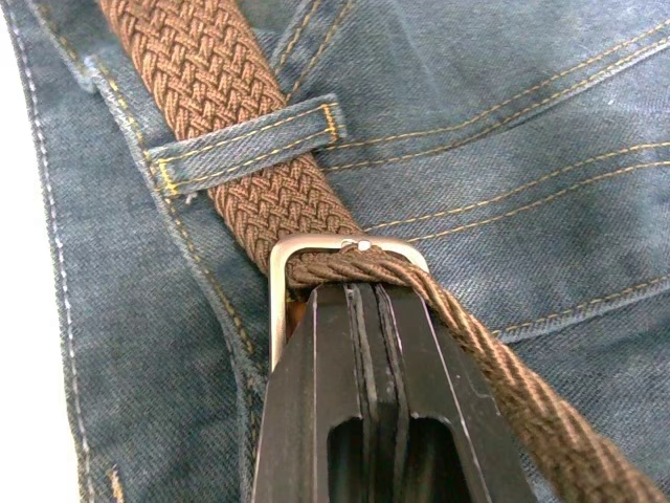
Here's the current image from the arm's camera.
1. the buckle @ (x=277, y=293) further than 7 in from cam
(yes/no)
no
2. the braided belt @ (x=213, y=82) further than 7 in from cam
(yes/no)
no
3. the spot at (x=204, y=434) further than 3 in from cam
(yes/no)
yes
